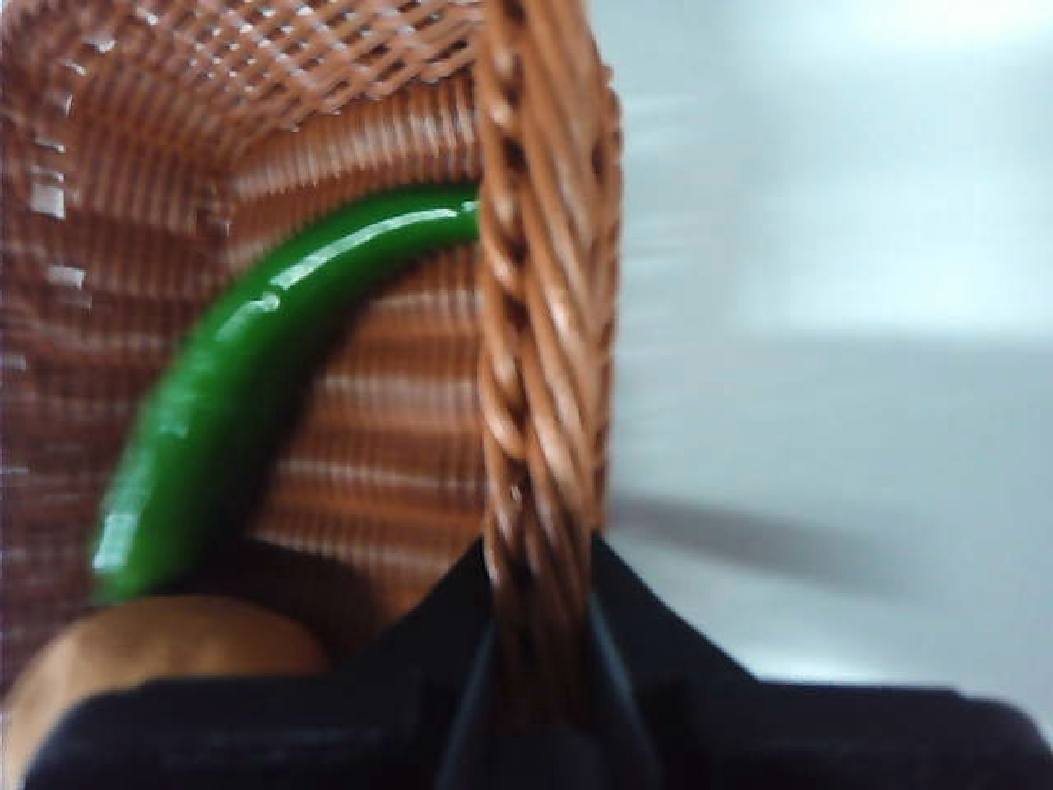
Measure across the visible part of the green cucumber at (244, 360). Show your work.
Actual size ~ 3.8 cm
Opposite edges: (197, 322), (302, 407)
Size in pixels = sqrt((302 - 197)**2 + (407 - 322)**2) = 135 px
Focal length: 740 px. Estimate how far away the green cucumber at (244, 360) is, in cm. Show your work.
Distance from the camera = focal length * actual size / size in pixels = 740 * 3.8 / 135 = 20.8 cm
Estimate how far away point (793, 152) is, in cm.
17.8
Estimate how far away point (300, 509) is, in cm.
21.9
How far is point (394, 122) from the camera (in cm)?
20.8
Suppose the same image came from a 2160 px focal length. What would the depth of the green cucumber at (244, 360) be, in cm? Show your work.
Distance from the camera = focal length * actual size / size in pixels = 2160 * 3.8 / 135 = 60.8 cm
